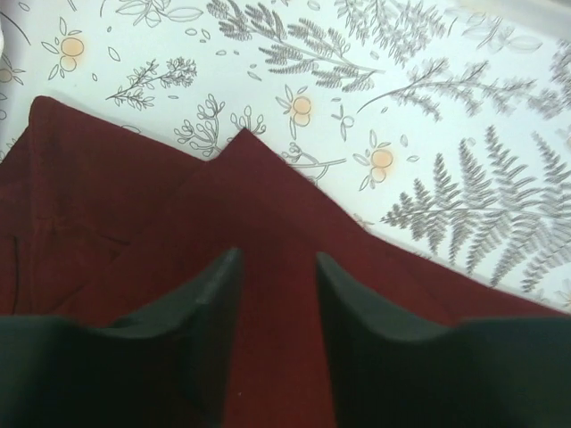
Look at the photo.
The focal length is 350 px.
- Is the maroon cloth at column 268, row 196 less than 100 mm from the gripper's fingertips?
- Yes.
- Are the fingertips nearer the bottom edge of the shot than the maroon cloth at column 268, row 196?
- Yes.
